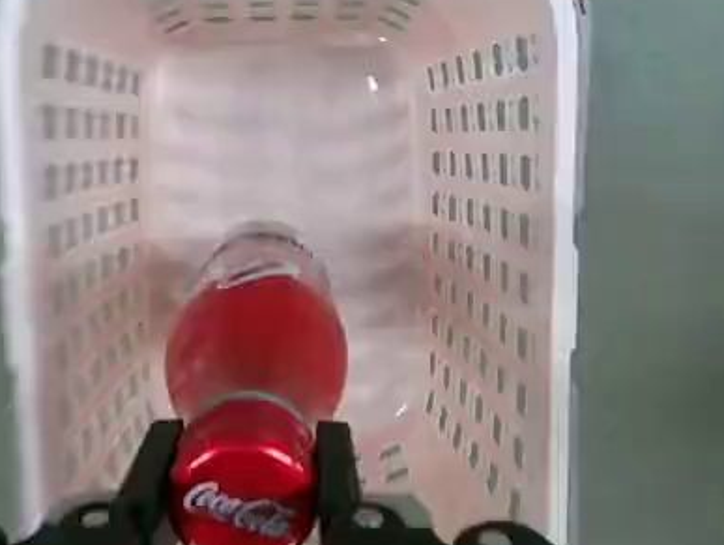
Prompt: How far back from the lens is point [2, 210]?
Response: The camera is 0.231 m from point [2, 210].

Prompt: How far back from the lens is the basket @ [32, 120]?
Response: The camera is 0.237 m from the basket @ [32, 120].

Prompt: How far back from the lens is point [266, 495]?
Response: The camera is 0.126 m from point [266, 495].

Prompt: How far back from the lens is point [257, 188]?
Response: The camera is 0.402 m from point [257, 188].

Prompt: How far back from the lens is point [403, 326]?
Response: The camera is 0.427 m from point [403, 326].

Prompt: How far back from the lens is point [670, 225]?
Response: The camera is 0.443 m from point [670, 225].

